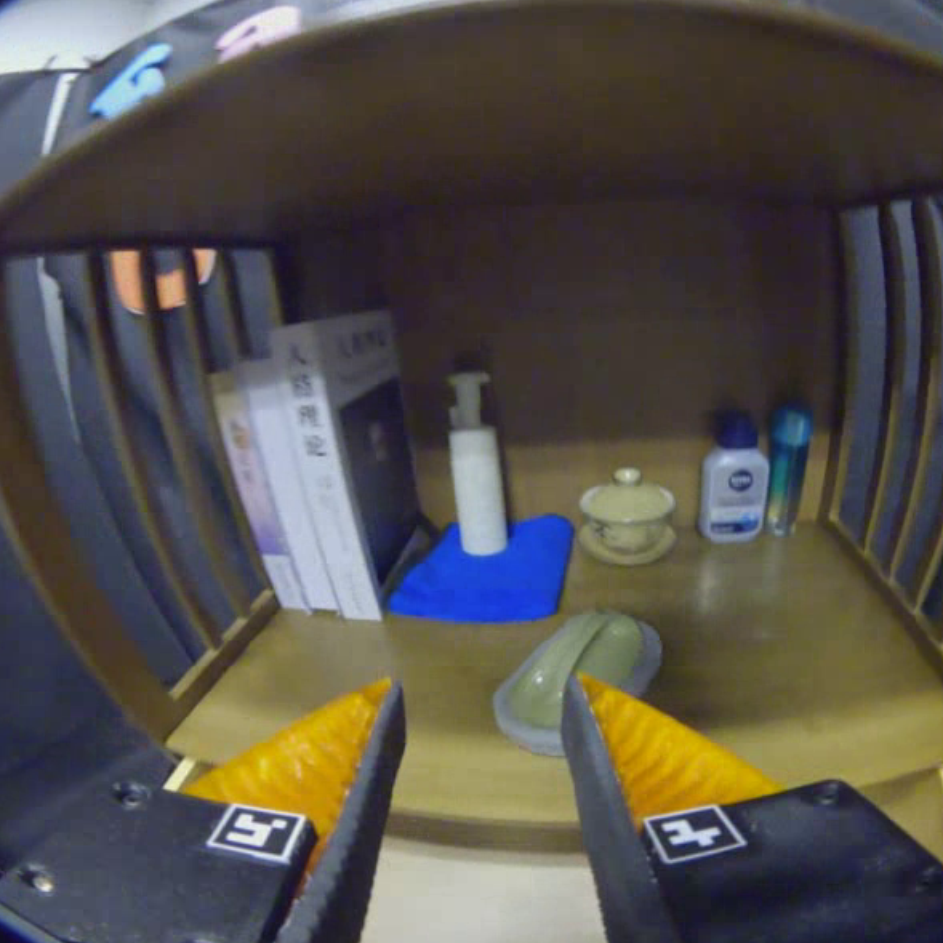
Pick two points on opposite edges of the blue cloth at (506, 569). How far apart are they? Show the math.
Physical size ≈ 12.5 cm
Edge pixels: (413, 569), (564, 569)
Apparent size = 564 − 413 = 151 px
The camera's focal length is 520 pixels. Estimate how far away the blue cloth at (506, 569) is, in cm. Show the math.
Distance = focal length × physical size / apparent size = 520 × 12.5 / 151 = 43.0 cm
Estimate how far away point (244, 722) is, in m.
0.281
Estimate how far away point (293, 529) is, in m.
0.378
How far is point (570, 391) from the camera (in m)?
0.449
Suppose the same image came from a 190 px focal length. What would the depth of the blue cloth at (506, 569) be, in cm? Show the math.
Distance = focal length × physical size / apparent size = 190 × 12.5 / 151 = 15.7 cm
